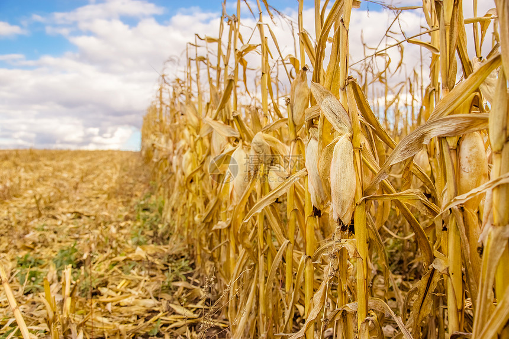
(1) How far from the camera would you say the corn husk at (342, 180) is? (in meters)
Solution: 0.87 meters.
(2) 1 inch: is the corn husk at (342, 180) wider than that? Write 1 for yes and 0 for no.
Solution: 1
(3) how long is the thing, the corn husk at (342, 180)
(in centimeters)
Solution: Maybe 21 centimeters.
